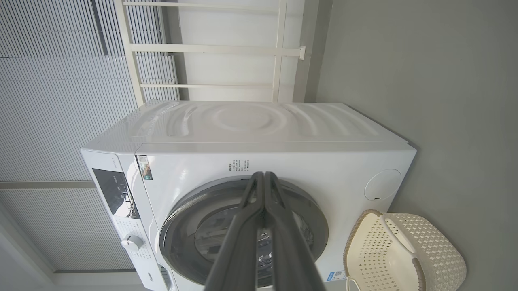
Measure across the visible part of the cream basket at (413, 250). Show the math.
Actual span ≈ 29.5 cm
Endpoints: (344, 250), (456, 250)
Span in pixels = 456 − 344 = 112 px
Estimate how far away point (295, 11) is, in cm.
120.8
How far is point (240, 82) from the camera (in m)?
1.378
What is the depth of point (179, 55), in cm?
127.4
